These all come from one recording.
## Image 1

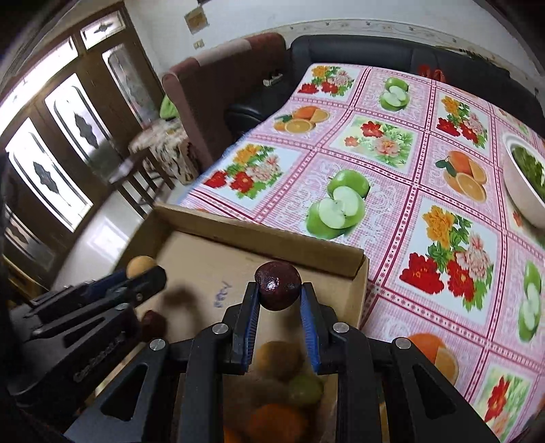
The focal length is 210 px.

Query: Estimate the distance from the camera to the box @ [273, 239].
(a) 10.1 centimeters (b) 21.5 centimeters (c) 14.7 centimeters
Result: c
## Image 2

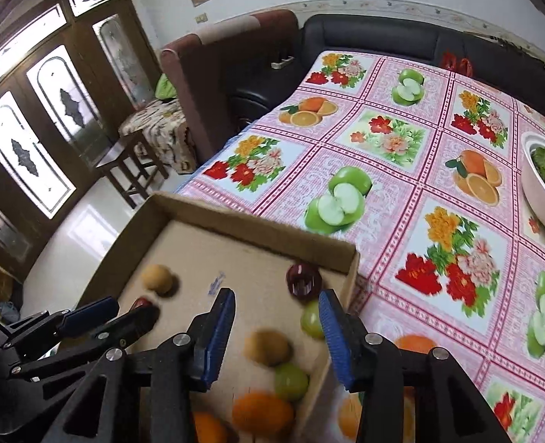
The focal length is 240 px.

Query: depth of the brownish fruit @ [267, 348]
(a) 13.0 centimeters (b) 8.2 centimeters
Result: a
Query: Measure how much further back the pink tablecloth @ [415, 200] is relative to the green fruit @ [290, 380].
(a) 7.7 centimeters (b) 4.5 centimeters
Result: a
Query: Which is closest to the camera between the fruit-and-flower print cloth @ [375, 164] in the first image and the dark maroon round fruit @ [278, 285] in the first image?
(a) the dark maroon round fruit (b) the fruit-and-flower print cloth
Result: a
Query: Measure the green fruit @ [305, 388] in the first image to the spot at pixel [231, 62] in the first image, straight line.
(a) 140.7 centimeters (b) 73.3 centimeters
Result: a
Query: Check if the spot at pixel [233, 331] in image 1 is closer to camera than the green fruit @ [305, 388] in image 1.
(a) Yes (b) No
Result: a
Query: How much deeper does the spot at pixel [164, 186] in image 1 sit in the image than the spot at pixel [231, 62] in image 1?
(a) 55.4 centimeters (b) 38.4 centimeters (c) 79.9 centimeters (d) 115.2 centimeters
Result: c
